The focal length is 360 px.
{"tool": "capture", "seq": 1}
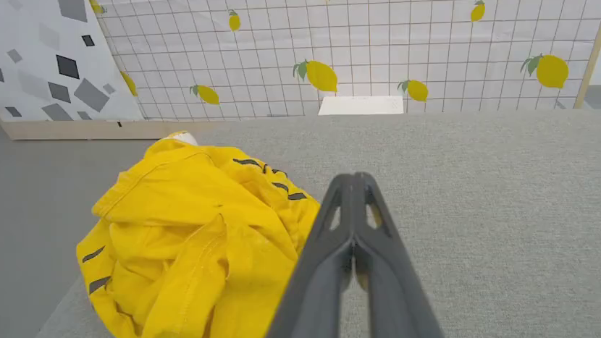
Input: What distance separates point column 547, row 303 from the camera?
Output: 21.6 cm
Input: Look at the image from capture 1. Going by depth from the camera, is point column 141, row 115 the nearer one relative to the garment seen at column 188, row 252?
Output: No
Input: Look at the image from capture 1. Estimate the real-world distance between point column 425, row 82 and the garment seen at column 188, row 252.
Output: 84.3 cm
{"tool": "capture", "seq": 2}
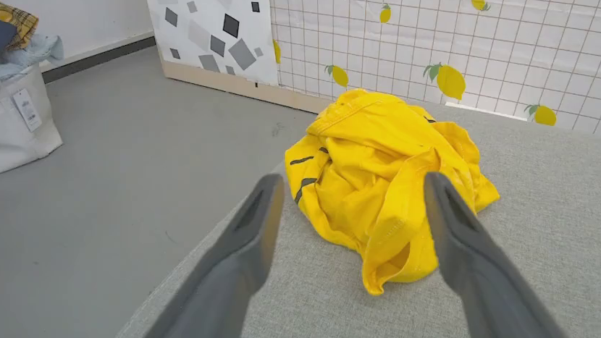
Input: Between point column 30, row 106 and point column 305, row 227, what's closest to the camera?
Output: Point column 305, row 227
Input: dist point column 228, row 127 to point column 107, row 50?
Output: 91.2 cm
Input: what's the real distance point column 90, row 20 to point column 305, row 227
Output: 173.1 cm
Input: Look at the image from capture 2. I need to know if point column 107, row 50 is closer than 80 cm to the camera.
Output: No
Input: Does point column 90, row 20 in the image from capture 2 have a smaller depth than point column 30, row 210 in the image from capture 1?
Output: No
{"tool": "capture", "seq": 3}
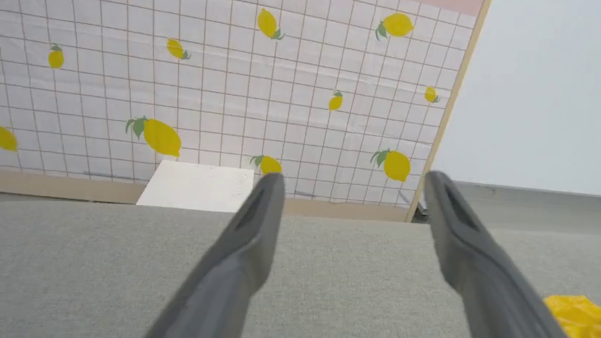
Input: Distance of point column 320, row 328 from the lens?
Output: 28.3 cm
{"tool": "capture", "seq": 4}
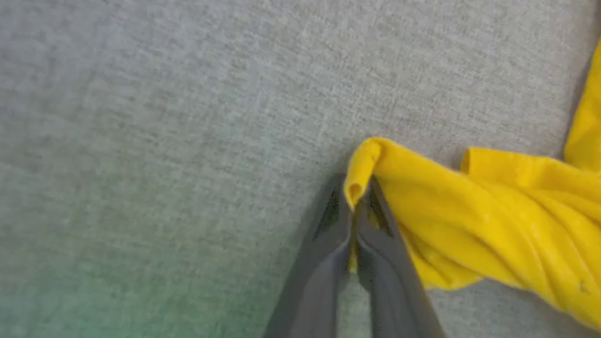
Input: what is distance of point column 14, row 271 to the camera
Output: 8.2 cm
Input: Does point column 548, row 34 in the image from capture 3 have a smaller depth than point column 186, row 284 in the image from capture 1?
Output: No
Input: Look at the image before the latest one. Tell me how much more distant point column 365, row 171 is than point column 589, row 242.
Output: 47.6 cm
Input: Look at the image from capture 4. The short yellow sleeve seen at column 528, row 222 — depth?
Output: 9.9 cm
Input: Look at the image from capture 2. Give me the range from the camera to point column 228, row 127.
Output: 122.8 cm
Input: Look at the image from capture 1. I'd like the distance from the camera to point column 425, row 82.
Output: 91.1 cm
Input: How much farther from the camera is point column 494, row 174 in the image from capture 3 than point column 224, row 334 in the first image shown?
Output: 101.9 cm
